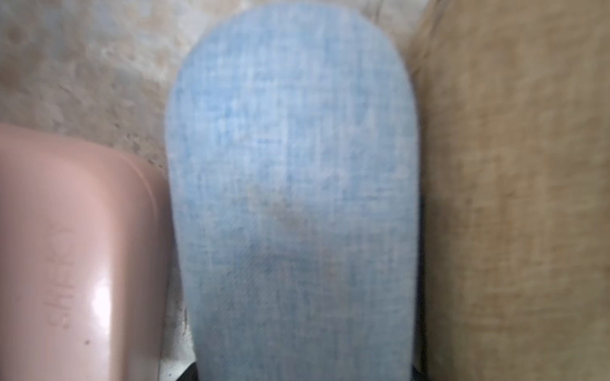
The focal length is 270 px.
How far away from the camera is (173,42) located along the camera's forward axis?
87 mm

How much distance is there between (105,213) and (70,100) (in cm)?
5.0

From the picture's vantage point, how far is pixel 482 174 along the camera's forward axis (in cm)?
6.4

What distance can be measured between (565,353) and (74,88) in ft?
0.503

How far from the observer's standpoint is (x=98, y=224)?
59 mm

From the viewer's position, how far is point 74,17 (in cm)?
8.4

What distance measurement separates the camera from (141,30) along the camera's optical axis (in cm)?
8.6

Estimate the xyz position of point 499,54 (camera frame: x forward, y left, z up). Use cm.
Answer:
(6.3, -4.1, 2.7)

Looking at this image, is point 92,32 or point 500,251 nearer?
point 500,251

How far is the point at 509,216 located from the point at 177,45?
101 mm

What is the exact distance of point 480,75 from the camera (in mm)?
64

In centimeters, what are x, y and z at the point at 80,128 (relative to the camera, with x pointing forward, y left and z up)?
(8.8, 7.2, 1.8)

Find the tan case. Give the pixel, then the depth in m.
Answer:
(552, 213), 0.062 m

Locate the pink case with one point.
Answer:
(45,276)

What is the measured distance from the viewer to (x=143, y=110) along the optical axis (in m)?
0.089

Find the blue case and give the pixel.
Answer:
[290,213]

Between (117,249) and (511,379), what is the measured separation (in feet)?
0.334

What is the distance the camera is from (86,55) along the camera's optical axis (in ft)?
0.281

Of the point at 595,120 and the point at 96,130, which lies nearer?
the point at 595,120

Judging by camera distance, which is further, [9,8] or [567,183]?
[9,8]
